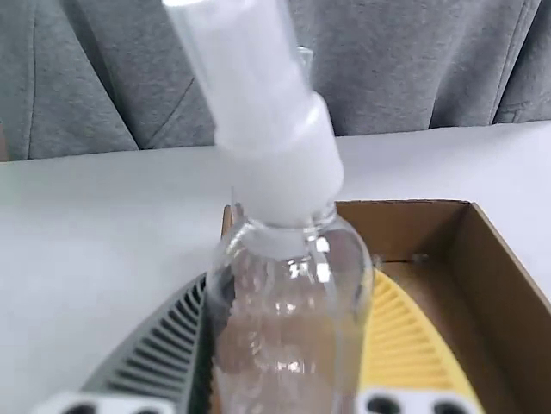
Operator: depth from camera for point <86, 90>
Robot: 35.5cm
Operator: Is point <5, 96> less than 80cm from the camera?
Robot: yes
Operator: the depth at the box at pixel <482, 260>?
Robot: 22.9cm
Operator: From the camera, how far is point <497, 348>?
Robot: 21.7cm
Operator: what depth is point <104, 207> at
Robot: 33.9cm
Operator: What's the depth to point <336, 44>?
Robot: 36.0cm
Operator: I need to know which is nearer the camera, point <344, 137> or point <43, 74>.
Robot: point <43, 74>
Operator: Please determine how far apart the box at pixel <482, 260> and point <344, 137> are.
Robot: 24.6cm
